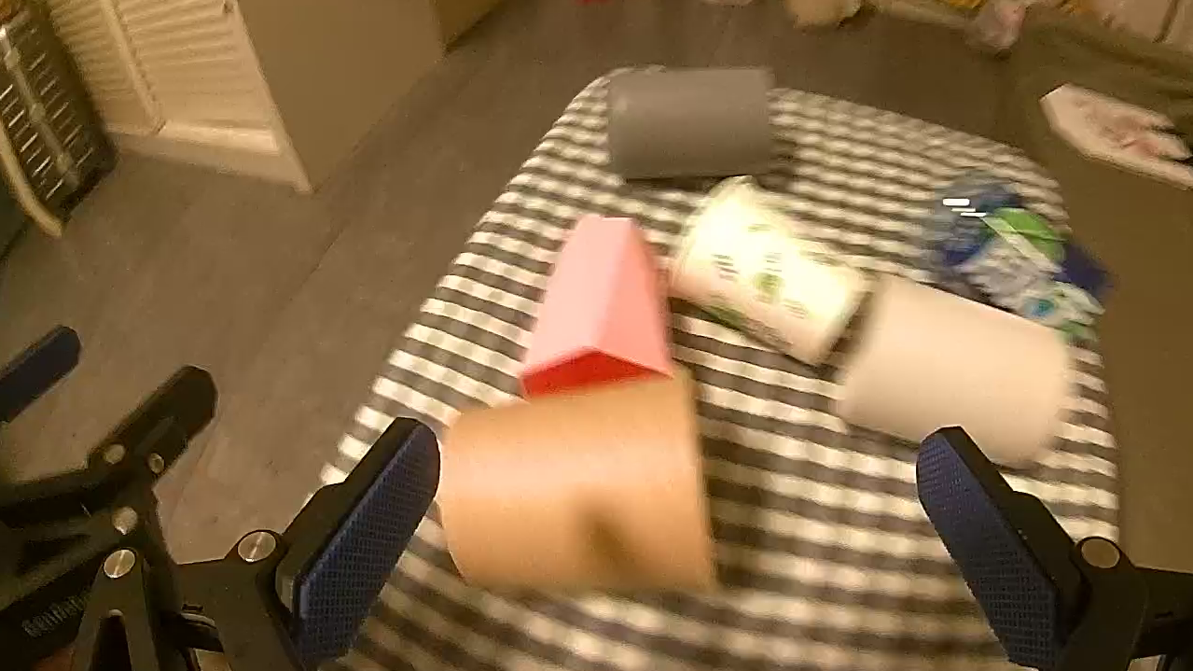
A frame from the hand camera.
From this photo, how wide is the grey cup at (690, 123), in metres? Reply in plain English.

In reality, the grey cup at (690, 123) is 0.066 m wide.

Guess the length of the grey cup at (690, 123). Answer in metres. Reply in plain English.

The true length of the grey cup at (690, 123), not its pixel size, is 0.096 m.

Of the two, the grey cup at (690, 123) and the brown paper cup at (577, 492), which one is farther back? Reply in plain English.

Checking the grey cup at (690, 123) against the brown paper cup at (577, 492), the farther from the camera turns out to be the grey cup.

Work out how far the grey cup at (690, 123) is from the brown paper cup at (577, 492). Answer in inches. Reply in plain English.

The direct distance between the grey cup at (690, 123) and the brown paper cup at (577, 492) works out to 9.1 in.

